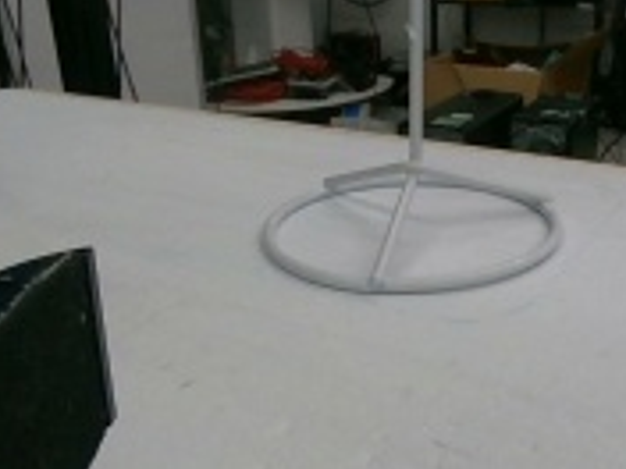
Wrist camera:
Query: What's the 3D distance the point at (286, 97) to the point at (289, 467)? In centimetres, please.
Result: Approx. 304.9 cm.
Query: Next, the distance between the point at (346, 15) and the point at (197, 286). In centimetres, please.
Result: Approx. 349.5 cm.
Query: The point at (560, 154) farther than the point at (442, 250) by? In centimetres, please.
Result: Approx. 138.2 cm.
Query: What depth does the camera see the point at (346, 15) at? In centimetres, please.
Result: Approx. 364.6 cm.
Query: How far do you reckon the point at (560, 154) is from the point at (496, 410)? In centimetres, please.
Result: Approx. 159.5 cm.
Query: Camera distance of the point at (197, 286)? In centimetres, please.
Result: Approx. 31.8 cm.
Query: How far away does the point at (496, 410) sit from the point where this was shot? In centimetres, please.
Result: Approx. 22.2 cm.
